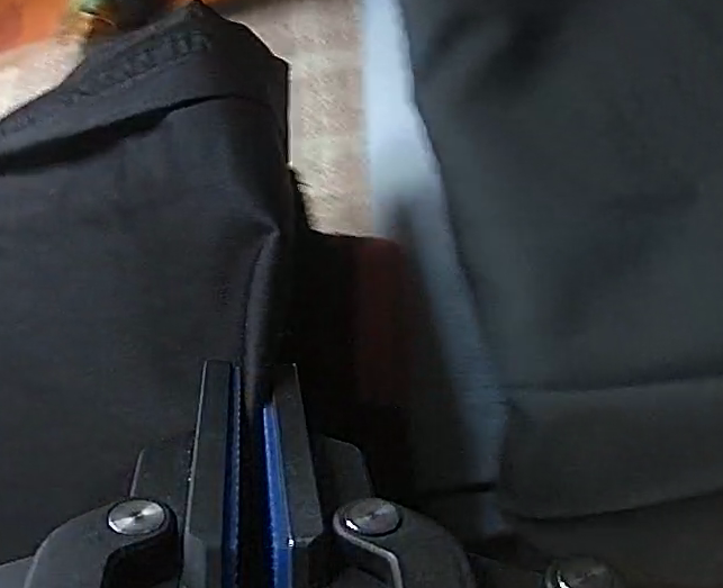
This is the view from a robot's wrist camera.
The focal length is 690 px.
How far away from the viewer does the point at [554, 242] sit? 0.141 m.
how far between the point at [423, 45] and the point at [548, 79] 0.033 m.
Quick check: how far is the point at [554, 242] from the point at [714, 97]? 0.055 m.
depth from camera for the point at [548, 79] 0.157 m.
